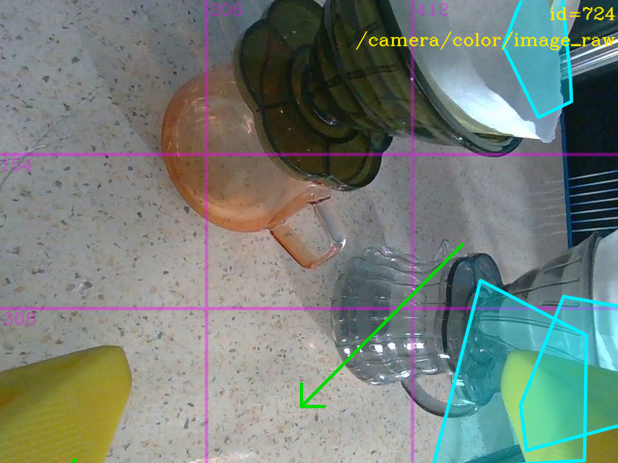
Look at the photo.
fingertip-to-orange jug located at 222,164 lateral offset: 0.059 m left.
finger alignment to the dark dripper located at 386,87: 0.022 m right, 0.060 m up.
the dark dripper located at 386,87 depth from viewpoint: 0.115 m.
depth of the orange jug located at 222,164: 0.237 m.
